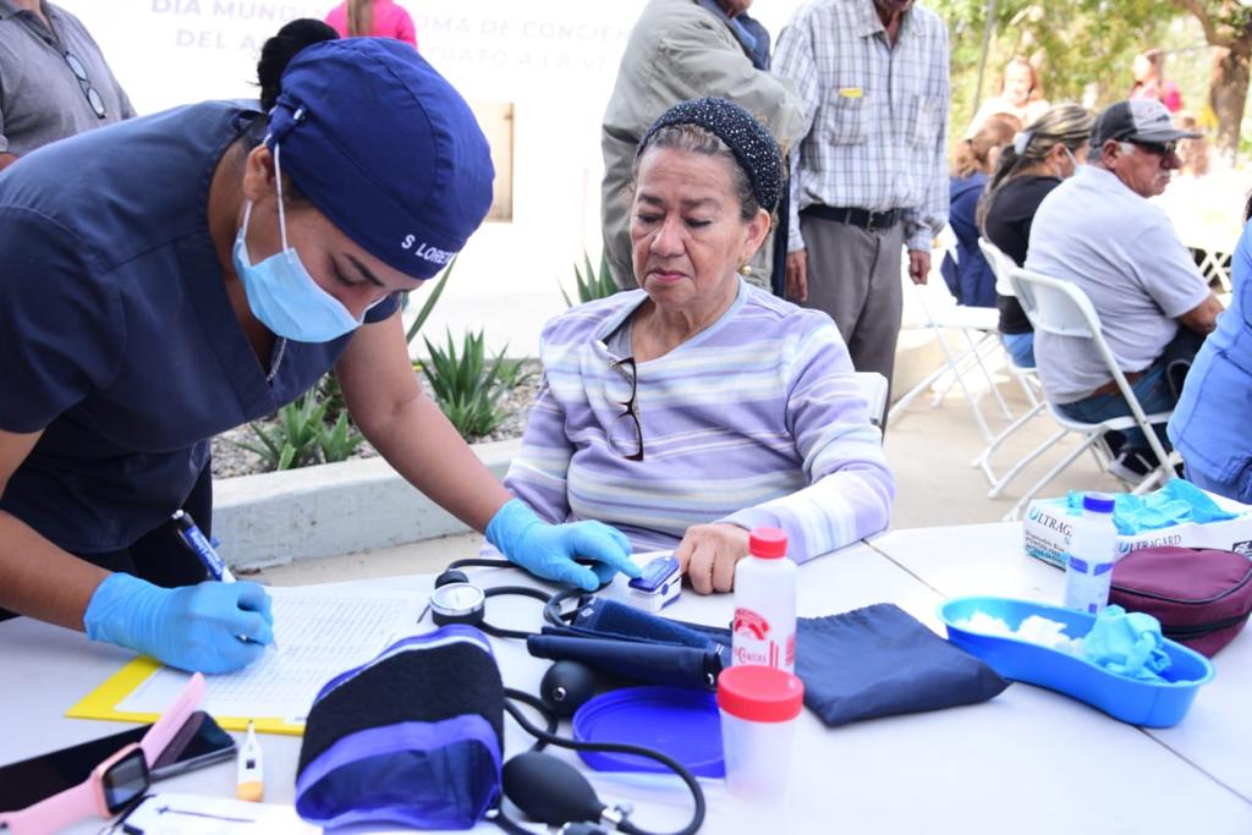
what depth is the blue latex glove at (184, 621) at
Measure in feet. Leave out the unit.
Answer: 4.3
Depth estimate for the white paper form at (296, 654), please. Measure in feet. Leave out the unit.
Answer: 4.5
Report the depth value at the spot at pixel (91, 525). Measure in feet. Leave out the unit.
Answer: 5.0
How far back from the lens is the blue face mask at (290, 289) (feet)? Leave out the unit.
Answer: 4.5
So how far away from us is the blue plastic tray at (1075, 668) in this picture (feet)? Leave out the unit.
Answer: 4.3
What's the distance between the blue latex glove at (184, 621) and the blue plastic tray at (1075, 668) (feet)? Leave out the unit.
Answer: 2.3
The white paper form at (296, 654) to the blue face mask at (290, 289), how far (feet)? Leave out the unit.
Answer: 1.0
Compute the depth of the blue surgical cap at (383, 150) in camera coordinates. Measure in feet. Leave out the unit.
Answer: 4.3
